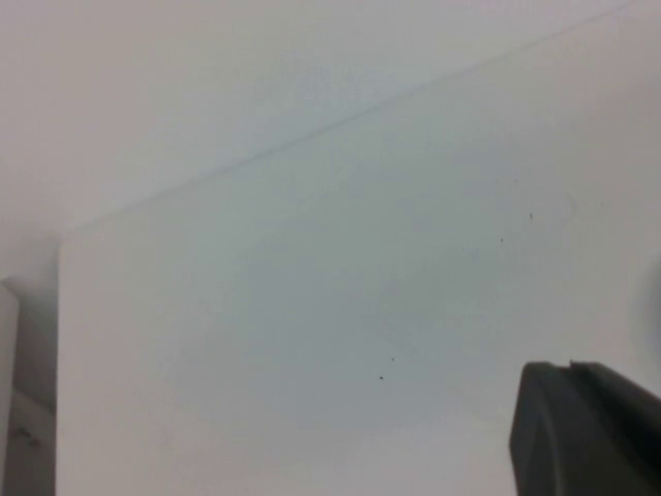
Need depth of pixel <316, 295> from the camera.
43.9 centimeters.

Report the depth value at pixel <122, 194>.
55.2 centimeters.

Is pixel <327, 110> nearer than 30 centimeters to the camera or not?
No.

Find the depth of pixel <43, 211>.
54.2 centimeters.

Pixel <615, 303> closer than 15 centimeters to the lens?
No.

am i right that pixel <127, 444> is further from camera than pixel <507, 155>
No.

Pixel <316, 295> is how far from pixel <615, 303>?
19.0 centimeters.

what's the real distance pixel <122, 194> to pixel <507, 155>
32.6 centimeters.

